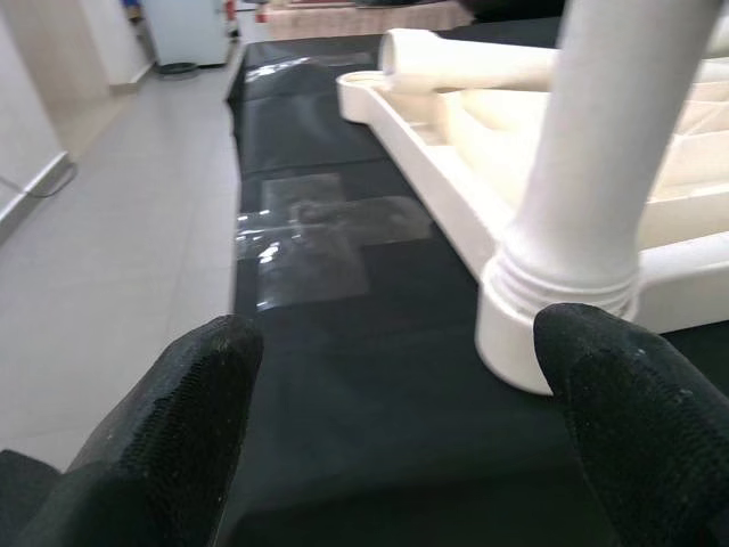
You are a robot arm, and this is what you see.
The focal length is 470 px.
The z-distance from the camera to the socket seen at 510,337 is 19 cm.
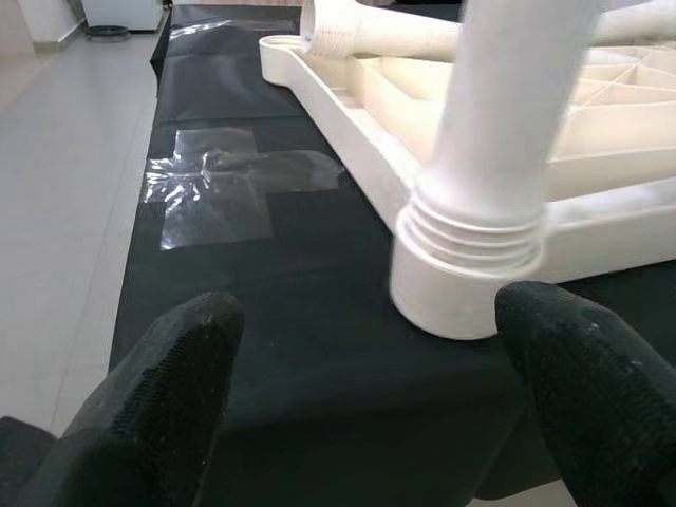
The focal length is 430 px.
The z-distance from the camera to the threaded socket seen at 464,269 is 17 cm.
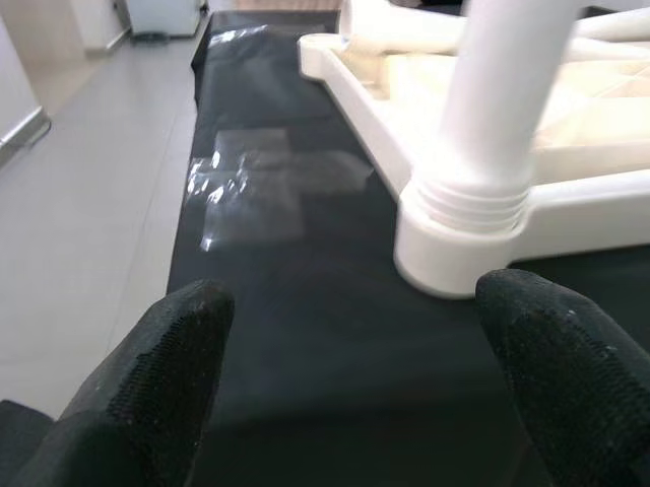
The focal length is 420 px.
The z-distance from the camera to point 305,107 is 40 cm.
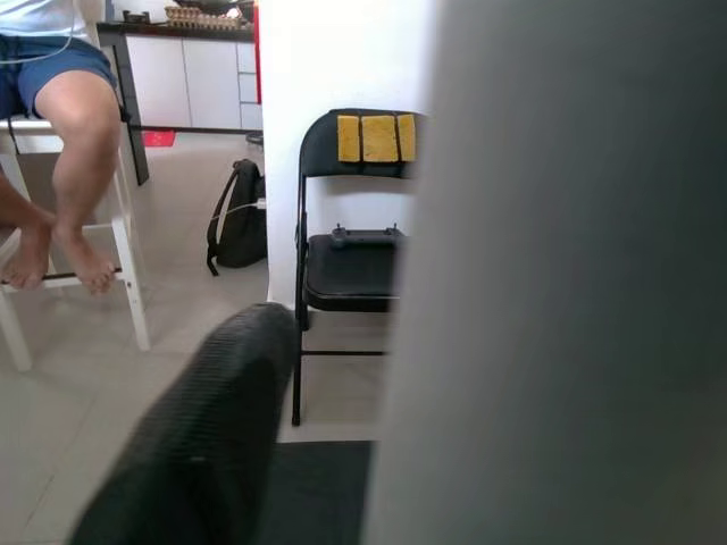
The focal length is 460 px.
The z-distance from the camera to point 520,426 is 6 cm.
